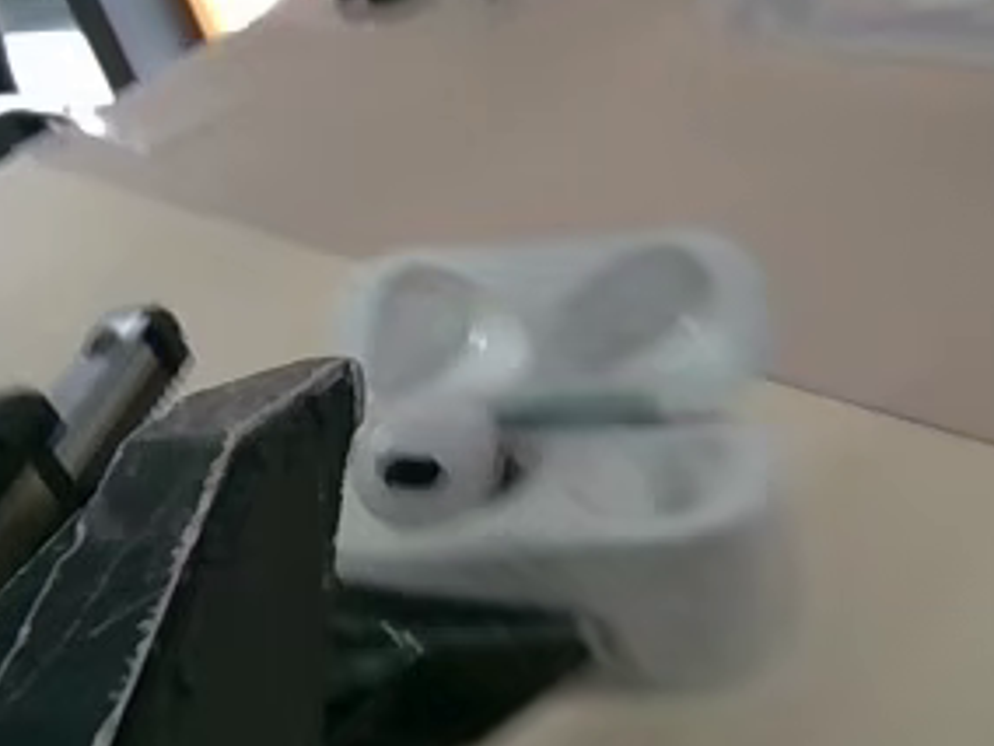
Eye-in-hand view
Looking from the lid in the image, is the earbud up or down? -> Down
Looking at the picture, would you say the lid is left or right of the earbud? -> Right
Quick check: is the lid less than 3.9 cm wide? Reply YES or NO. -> YES
